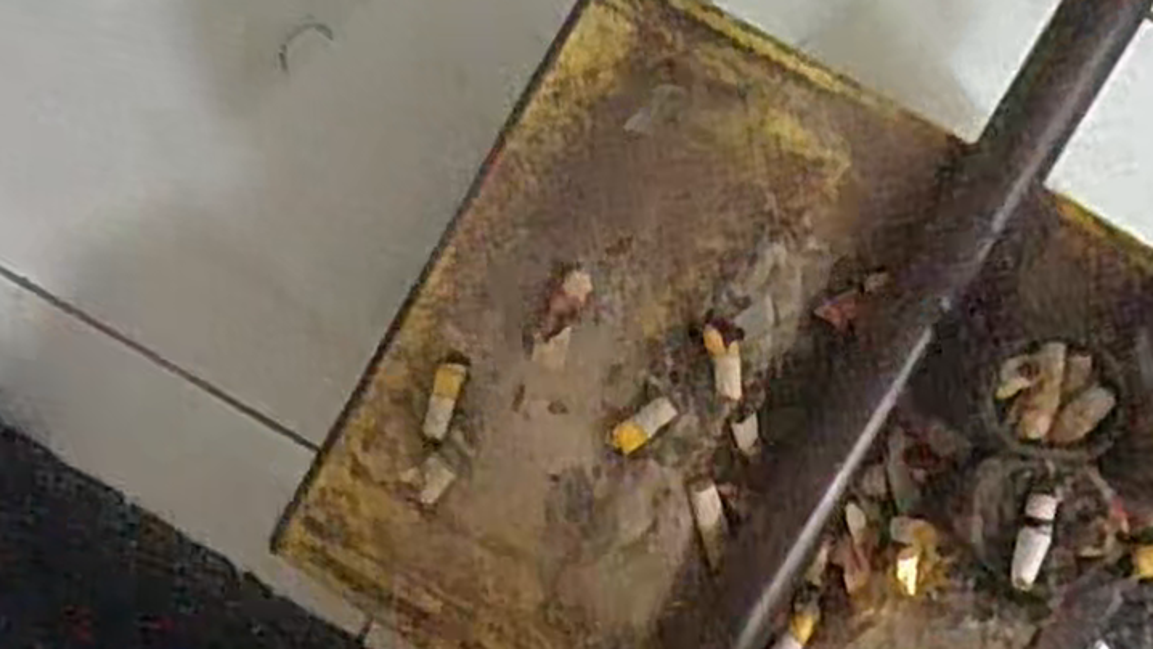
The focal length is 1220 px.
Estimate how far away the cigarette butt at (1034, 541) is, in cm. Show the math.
Edge pixels: (1046, 492), (1020, 590)
Actual size ~ 2.9 cm
Apparent size = sqrt((1046 - 1020)**2 + (590 - 492)**2) = 101 px
Depth = focal length * actual size / apparent size = 1220 * 2.9 / 101 = 35.0 cm
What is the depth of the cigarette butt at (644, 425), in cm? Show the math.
Edge pixels: (612, 447), (674, 404)
Actual size ~ 2.4 cm
Apparent size = sqrt((674 - 612)**2 + (447 - 404)**2) = 75 px
Depth = focal length * actual size / apparent size = 1220 * 2.4 / 75 = 39.0 cm
